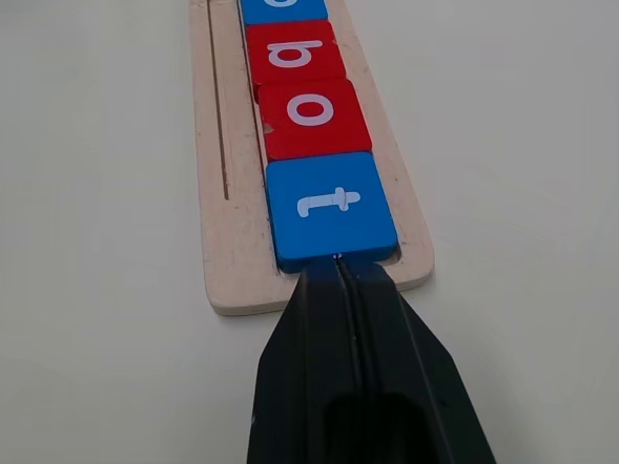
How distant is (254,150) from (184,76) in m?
0.056

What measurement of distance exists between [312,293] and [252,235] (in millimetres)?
44

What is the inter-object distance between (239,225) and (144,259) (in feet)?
0.099

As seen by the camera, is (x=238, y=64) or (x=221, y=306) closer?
(x=221, y=306)

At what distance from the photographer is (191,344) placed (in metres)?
0.107

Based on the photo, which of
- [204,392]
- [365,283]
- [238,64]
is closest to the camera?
[365,283]

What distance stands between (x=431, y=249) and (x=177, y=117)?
9.7cm

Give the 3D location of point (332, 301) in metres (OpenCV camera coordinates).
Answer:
(0.004, 0.012, 0.071)

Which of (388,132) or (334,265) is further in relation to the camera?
(388,132)

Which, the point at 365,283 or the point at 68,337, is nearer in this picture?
the point at 365,283

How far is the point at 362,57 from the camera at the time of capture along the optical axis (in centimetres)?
15.1

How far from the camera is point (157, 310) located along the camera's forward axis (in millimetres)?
111

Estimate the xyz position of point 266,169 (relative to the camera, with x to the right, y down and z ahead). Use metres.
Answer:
(-0.012, -0.018, 0.117)

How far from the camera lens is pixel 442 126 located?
0.145 metres

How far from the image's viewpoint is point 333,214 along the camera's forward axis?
0.110m

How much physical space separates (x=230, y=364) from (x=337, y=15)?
0.441ft

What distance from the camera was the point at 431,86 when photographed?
0.511ft

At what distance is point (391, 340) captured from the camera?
6.5 cm

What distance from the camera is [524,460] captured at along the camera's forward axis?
0.317 ft

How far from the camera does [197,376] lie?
104 mm

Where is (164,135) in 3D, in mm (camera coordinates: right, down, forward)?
(-50, -33, 141)

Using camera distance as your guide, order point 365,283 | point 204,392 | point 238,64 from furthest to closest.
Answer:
point 238,64 > point 204,392 > point 365,283
